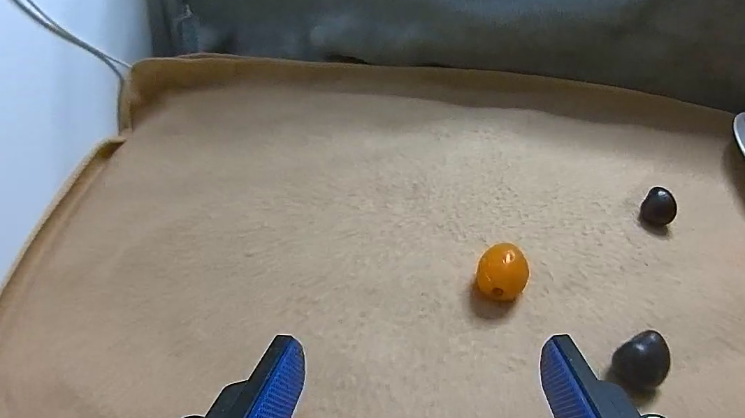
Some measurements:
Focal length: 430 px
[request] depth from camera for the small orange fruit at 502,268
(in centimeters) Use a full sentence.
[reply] The camera is separated from the small orange fruit at 502,268 by 18.8 cm.
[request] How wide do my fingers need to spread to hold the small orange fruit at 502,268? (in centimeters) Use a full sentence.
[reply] The estimated width of the small orange fruit at 502,268 is 2.4 cm.
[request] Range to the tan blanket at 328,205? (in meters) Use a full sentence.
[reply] The tan blanket at 328,205 sits 0.229 m from the camera.
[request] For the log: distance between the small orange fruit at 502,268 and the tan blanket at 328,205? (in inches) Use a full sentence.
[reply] The distance from the small orange fruit at 502,268 to the tan blanket at 328,205 is 4.0 in.
